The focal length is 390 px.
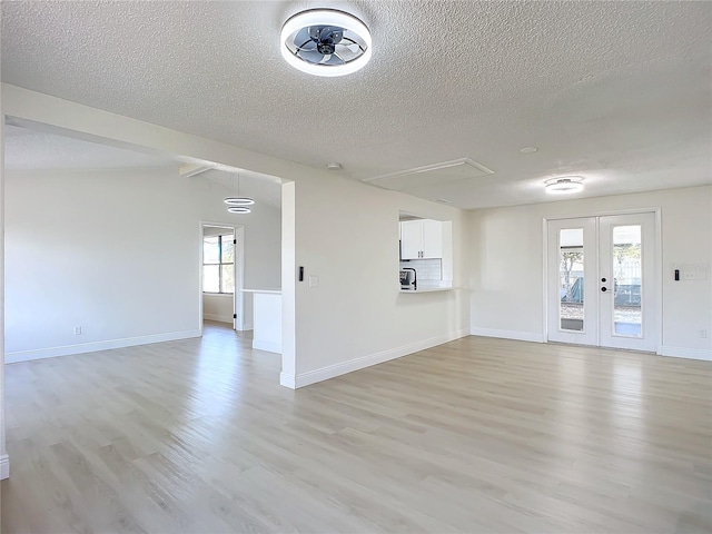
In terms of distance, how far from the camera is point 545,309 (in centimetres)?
642

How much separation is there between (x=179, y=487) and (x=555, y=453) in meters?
2.33

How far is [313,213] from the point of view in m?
4.21

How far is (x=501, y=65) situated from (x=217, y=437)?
3031 mm

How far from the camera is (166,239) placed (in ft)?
22.1

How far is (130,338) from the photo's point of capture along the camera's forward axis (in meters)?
6.22

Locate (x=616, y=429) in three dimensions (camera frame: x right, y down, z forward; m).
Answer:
(1.96, 1.22, 2.91)

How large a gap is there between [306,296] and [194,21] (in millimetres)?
2775

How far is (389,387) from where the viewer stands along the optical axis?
4.01 meters

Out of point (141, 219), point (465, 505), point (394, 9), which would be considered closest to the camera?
point (394, 9)

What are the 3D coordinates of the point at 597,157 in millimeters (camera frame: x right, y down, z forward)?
(2371, -1074, 3797)

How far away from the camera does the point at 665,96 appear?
247cm

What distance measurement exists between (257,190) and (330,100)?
217 inches

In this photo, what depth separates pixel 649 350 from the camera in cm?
556

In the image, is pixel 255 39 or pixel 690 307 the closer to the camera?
pixel 255 39

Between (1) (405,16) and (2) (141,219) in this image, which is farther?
(2) (141,219)

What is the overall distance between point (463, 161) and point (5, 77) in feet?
11.6

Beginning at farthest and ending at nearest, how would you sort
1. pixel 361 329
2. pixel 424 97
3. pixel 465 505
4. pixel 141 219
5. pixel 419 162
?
pixel 141 219
pixel 361 329
pixel 419 162
pixel 424 97
pixel 465 505

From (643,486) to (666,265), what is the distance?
4.35m

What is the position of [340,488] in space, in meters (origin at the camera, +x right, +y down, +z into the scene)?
(-0.08, 1.24, 2.16)

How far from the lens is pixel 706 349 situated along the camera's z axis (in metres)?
5.10

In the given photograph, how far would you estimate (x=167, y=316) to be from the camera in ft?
22.1

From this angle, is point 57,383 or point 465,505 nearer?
point 465,505
